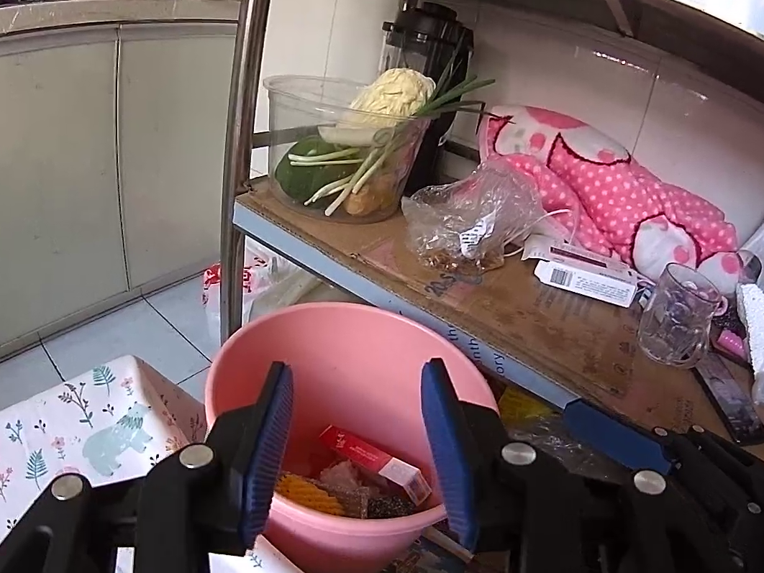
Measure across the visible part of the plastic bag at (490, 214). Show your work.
True size: about 14.7 cm
Opposite edges: (410, 249), (538, 194)
Apparent size = sqrt((538 - 410)^2 + (249 - 194)^2) = 139 px
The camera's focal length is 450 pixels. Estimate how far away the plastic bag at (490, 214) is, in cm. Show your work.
Depth = focal length * true size / apparent size = 450 * 14.7 / 139 = 47.6 cm
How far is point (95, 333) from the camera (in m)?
0.975
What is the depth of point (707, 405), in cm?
35.2
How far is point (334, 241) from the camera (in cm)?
52.3
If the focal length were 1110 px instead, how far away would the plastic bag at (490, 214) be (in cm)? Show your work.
Depth = focal length * true size / apparent size = 1110 * 14.7 / 139 = 117.4 cm
